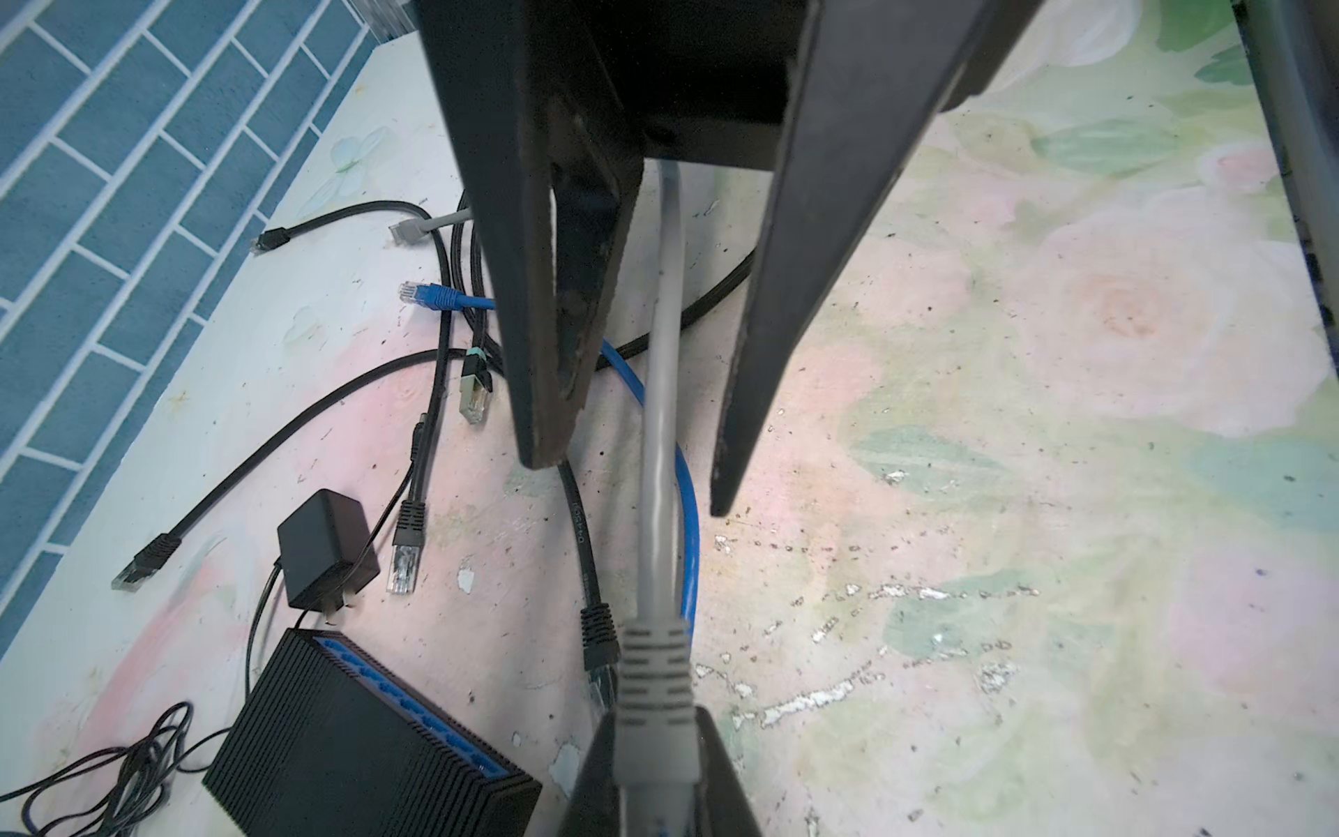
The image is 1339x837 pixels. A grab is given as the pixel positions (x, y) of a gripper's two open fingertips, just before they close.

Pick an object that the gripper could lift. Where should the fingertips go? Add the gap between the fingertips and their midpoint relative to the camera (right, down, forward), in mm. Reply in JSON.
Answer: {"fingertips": [[289, 624], [402, 518]], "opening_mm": 81, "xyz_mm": [-165, 57, 253]}

